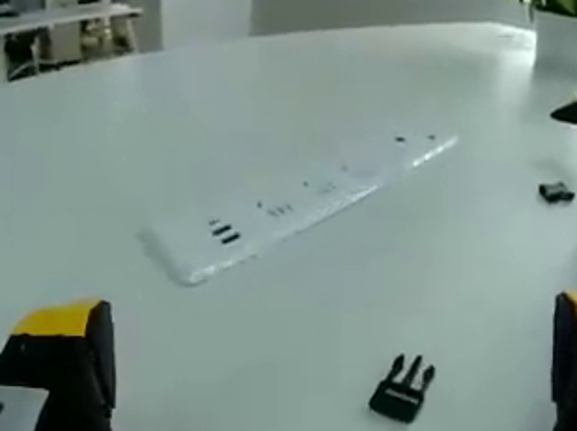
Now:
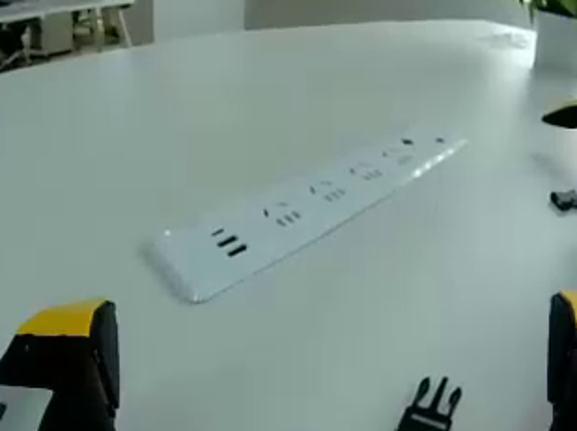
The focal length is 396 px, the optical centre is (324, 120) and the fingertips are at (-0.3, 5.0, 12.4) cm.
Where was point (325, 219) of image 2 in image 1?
[318, 210]
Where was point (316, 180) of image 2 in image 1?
[309, 175]
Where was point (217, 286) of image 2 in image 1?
[212, 269]
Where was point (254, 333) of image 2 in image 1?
[243, 312]
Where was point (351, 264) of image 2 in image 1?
[339, 251]
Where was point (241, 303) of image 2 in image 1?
[235, 288]
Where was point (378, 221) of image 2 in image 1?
[370, 211]
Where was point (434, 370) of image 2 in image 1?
[410, 349]
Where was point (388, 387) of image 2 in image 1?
[365, 364]
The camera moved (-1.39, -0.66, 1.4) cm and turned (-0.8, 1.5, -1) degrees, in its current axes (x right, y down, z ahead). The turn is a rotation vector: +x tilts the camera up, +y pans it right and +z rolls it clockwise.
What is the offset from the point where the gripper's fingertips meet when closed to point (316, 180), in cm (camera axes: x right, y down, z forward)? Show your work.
In image 1: (309, 175)
Lens distortion: small
Without the rotation = (309, 175) rotated by (0.8, -1.5, 1) degrees = (298, 169)
Shift in x = 298 - 316 = -18 px
Pixels from centre = 298 - 324 = -26 px
Depth = (focal length * move right - pixels from centre * move ahead) / shift = (396 * (-1.39) - (-26) * 1.4) / (-18) = (-550.44 - (-36.4)) / (-18) = -514.04 / (-18) = 28.6 cm
Right of the camera = (x - centre x) * depth / focal length = (316 - 324) * 28.6 / 396 = -0.6 cm
Down from the camera = (y - centre y) * depth / focal length = (180 - 120) * 28.6 / 396 = 4.3 cm
From the fingertips = (right, down, depth) - fingertips = (-0.6, 4.3, 28.6) - (-0.3, 5.0, 12.4) = (-0.3, -0.7, 16.2) cm
If I closed now, would that point be between the fingertips? no
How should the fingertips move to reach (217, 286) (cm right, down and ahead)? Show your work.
In image 1: (212, 269)
Lens distortion: too large to triangulate
Depth by eye ≈ 18.4 cm
Right of the camera ≈ -5.5 cm
Down from the camera ≈ 8.4 cm
From the fingertips = (right, down, depth) - fingertips = (-5.5, 8.4, 18.4) - (-0.3, 5.0, 12.4) = (-5.2, 3.4, 6.0) cm
If I closed now, would that point be between the fingertips? no
